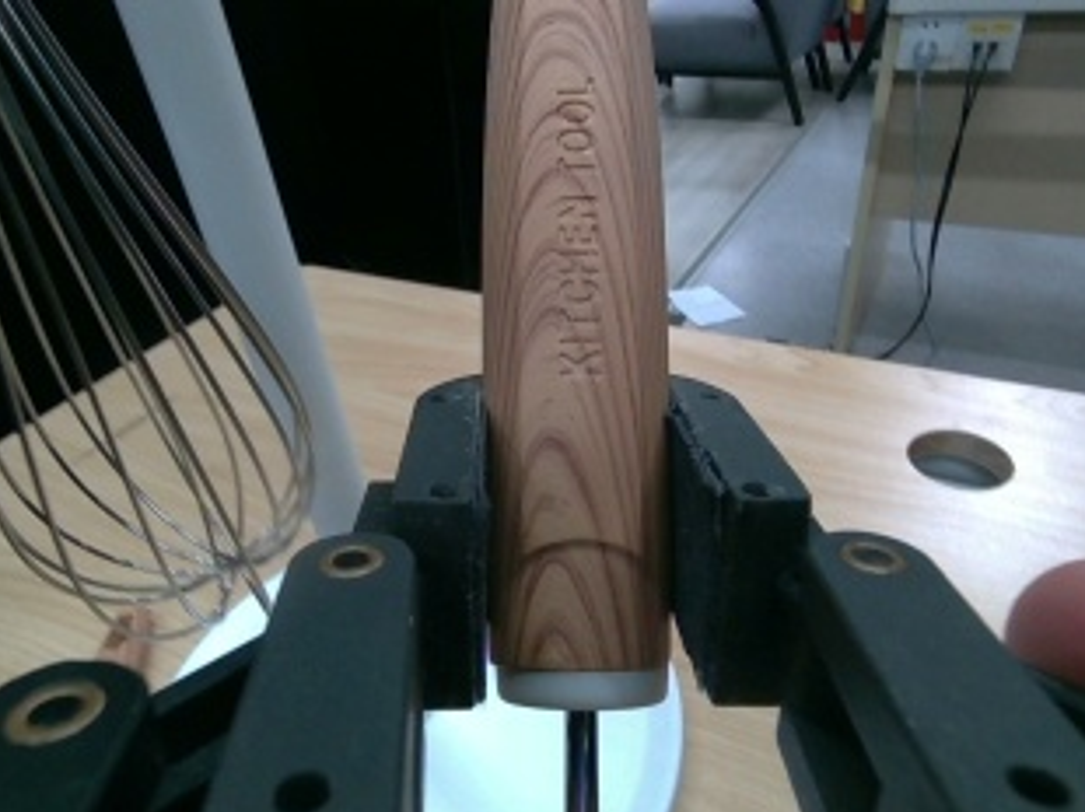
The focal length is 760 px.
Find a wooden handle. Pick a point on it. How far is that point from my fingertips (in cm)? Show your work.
Where the fingertips would meet: pixel (586, 464), depth ~ 11.2 cm
Wooden handle: pixel (572, 215), depth ~ 9.6 cm
Forward = object depth - fingertip depth = 9.6 - 11.2 = -1.6 cm
Right of the fingertips ~ -0.3 cm
Down from the fingertips ~ -3.2 cm
Straight-line distance = sqrt(forward**2 + right**2 + down**2) = sqrt((-1.6)**2 + (-0.3)**2 + (-3.2)**2) = 3.6 cm
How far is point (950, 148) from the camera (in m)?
1.290
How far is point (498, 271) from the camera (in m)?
0.099
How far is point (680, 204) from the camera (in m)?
2.414
